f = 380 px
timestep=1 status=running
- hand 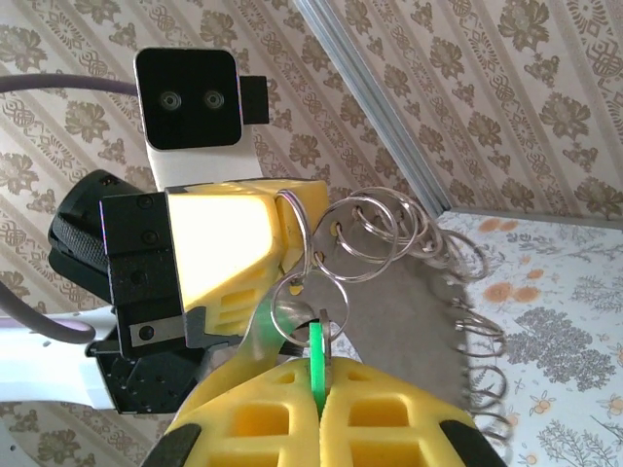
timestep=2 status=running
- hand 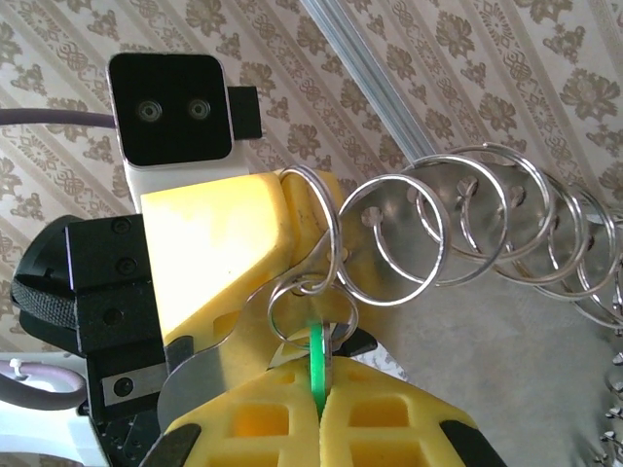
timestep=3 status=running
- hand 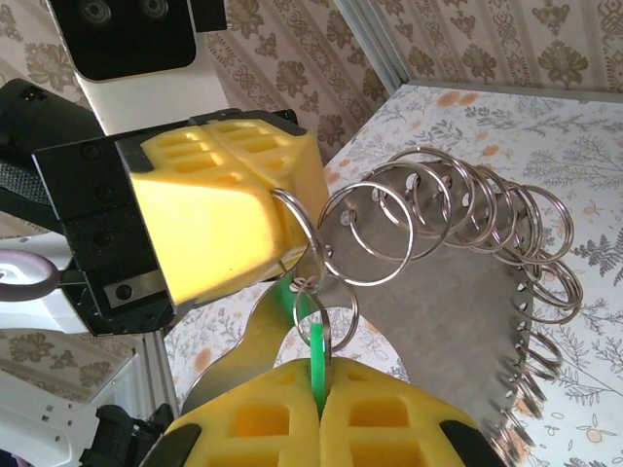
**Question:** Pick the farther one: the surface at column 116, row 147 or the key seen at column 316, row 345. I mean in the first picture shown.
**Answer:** the surface at column 116, row 147

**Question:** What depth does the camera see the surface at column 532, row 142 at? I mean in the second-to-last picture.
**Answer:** 22.3 inches

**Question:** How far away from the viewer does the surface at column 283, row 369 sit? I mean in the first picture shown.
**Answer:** 3.3 inches

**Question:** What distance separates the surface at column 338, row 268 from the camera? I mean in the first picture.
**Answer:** 4.5 inches

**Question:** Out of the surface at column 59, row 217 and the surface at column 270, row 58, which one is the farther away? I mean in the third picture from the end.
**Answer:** the surface at column 270, row 58

